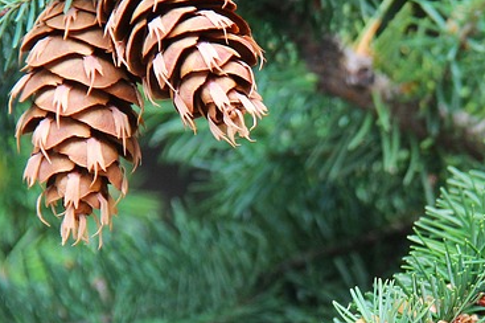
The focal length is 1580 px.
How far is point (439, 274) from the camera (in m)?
0.435
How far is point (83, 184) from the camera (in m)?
0.412
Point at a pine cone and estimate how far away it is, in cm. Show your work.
Pixel: (75, 115)
Edges: (65, 1), (86, 240)
Span in the image = sqrt((86 - 65)^2 + (240 - 1)^2) = 240 px
True span: about 6.3 cm
Depth = focal length * true span / span in the image = 1580 * 6.3 / 240 = 41.5 cm
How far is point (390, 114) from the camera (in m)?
0.549
